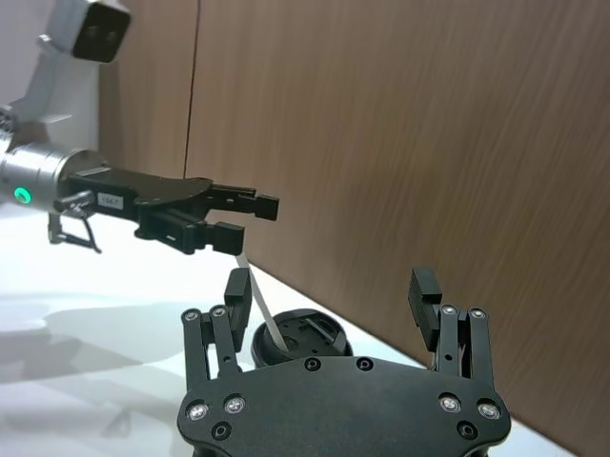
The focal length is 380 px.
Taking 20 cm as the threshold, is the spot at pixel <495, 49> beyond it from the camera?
yes
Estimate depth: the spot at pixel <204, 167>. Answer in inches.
I'd estimate 29 in.
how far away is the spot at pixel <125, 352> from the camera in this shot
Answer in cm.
43 cm from the camera.
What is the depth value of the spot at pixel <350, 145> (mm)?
Roughly 500 mm.
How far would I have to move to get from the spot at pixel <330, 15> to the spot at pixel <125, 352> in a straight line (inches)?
Close to 20 in.
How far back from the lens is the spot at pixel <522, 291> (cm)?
Around 40 cm.
